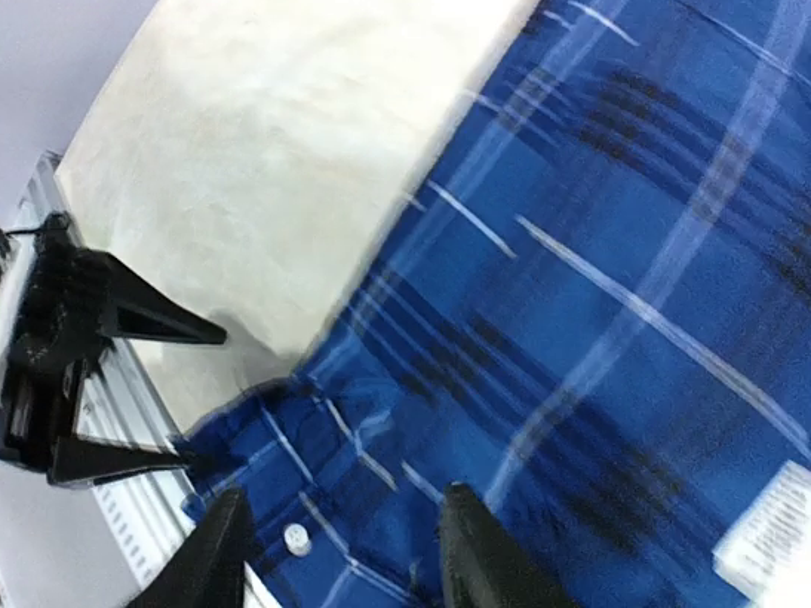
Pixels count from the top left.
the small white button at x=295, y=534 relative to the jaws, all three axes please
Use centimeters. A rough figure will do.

Left 2 cm, down 14 cm, forward 9 cm.

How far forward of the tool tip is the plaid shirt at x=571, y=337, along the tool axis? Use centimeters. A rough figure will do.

9 cm.

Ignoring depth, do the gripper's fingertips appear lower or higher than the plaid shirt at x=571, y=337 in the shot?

Lower.

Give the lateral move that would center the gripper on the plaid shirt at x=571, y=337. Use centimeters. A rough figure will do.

Right 9 cm.

